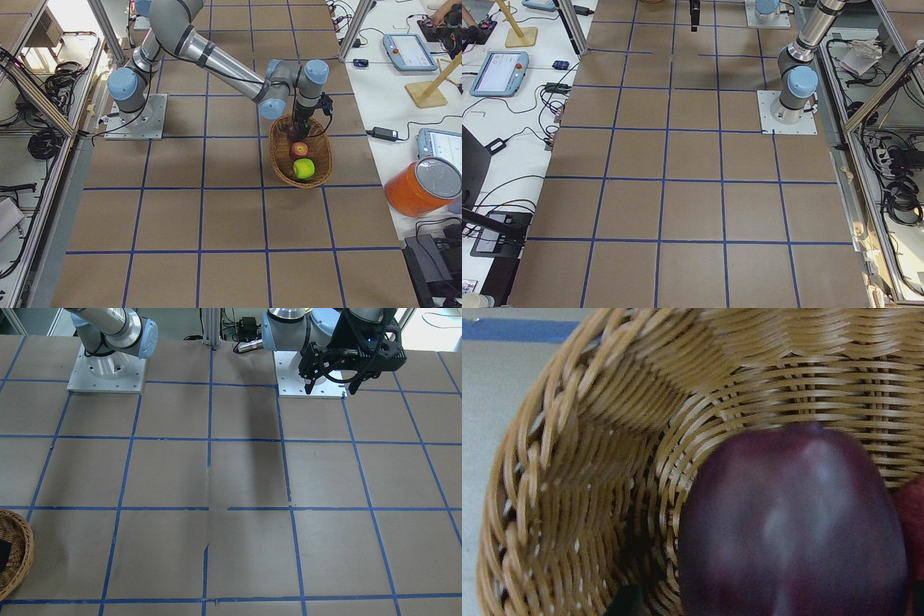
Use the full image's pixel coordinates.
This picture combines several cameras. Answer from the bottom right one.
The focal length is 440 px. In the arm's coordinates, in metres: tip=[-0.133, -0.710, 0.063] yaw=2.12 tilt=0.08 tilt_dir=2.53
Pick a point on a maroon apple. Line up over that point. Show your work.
Maroon apple: pixel (793, 538)
Spot straight below the gripper: (775, 592)
Error right in the image ≈ 0.002 m
Error up in the image ≈ 0.027 m
Image right, in the arm's axes = (cos(yaw), sin(yaw)) = (cos(2.12), sin(2.12)) = (-0.522, 0.853)
Image up, in the arm's axes = (-sin(yaw), cos(yaw)) = (-0.853, -0.522)
Move = error right × image right + error up × image up = 0.002 × (-0.522, 0.853) + 0.027 × (-0.853, -0.522) = (-0.024, -0.012) m
Target = tip + move = (-0.133, -0.710) + (-0.024, -0.012) = (-0.157, -0.722) m
Length of the move = √((-0.024)² + (-0.012)²) = 0.027 m
Already lined up (within 0.02 m)? 0.027 ≥ 0.02, so no
